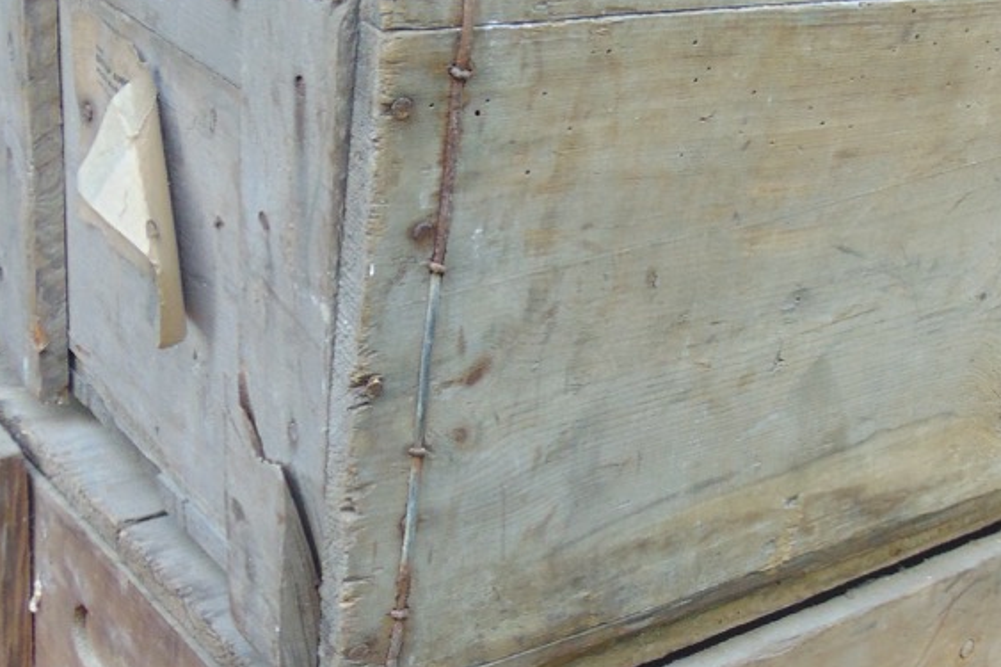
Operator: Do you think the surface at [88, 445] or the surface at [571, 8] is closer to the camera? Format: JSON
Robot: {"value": "surface at [571, 8]"}
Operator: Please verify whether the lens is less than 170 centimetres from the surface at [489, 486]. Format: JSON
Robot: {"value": true}
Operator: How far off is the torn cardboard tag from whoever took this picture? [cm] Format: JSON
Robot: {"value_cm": 80.7}
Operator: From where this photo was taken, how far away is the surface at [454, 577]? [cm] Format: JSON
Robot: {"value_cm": 77.9}
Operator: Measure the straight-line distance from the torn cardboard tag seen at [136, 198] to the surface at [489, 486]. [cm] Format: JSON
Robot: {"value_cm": 16.4}
